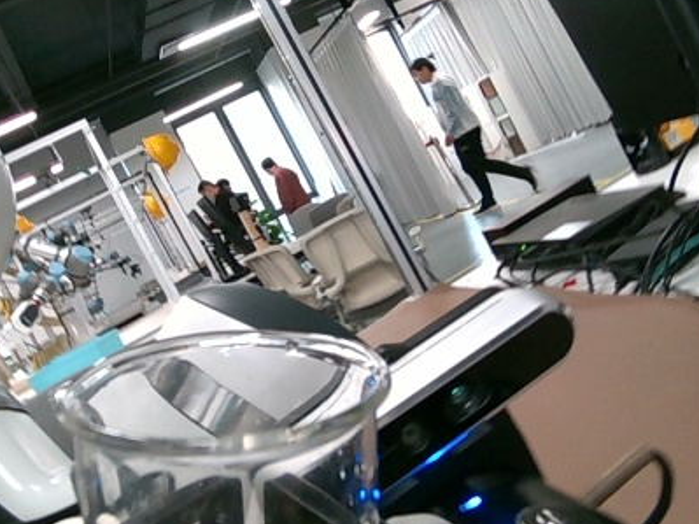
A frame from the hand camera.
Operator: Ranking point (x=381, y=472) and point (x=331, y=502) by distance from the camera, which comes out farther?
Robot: Point (x=381, y=472).
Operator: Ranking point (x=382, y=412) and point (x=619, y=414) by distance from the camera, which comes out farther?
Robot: Point (x=619, y=414).
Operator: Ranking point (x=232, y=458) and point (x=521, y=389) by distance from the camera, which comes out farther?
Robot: Point (x=521, y=389).
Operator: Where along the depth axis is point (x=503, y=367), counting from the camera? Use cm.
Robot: 19.5 cm.
